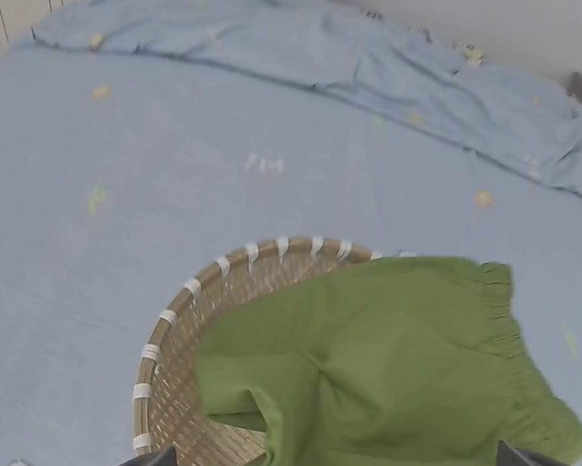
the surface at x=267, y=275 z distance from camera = 28.1 cm
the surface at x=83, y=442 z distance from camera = 23.0 cm
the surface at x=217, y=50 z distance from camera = 57.8 cm
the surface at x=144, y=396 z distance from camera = 18.8 cm
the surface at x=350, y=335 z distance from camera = 21.8 cm
